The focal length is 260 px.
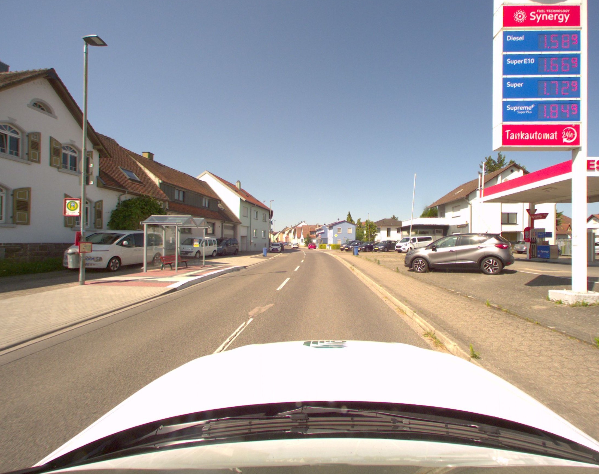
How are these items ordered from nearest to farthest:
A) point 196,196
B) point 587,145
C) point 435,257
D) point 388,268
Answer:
point 587,145
point 435,257
point 388,268
point 196,196

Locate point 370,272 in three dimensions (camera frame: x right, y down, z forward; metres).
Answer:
(3.21, 1.57, 11.62)

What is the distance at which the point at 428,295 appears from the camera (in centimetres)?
642

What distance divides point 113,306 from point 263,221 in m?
39.3

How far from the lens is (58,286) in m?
9.49

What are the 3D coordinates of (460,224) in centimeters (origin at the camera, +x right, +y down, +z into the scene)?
(1997, -147, 3108)

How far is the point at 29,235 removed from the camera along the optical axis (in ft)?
44.0

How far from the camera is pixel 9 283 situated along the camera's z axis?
997 cm

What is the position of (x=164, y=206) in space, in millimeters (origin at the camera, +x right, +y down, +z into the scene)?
(-10566, -2339, 21867)

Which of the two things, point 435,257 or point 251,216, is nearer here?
point 435,257

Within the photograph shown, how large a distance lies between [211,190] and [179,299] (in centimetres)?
3040

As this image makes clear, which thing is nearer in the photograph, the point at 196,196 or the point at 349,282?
the point at 349,282

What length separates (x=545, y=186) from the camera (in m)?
13.6

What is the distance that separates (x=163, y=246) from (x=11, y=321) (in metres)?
8.98

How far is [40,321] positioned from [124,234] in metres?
9.50

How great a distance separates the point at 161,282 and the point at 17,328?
4939 millimetres

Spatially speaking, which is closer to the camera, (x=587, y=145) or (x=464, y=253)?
(x=587, y=145)

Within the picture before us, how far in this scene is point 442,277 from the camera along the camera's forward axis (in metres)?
8.81

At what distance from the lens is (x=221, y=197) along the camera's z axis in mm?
36293

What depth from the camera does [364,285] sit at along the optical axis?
8.96 metres

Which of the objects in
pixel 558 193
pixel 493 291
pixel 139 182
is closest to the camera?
pixel 493 291

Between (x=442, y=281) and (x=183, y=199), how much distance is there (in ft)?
77.2

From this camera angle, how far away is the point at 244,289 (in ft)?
29.5
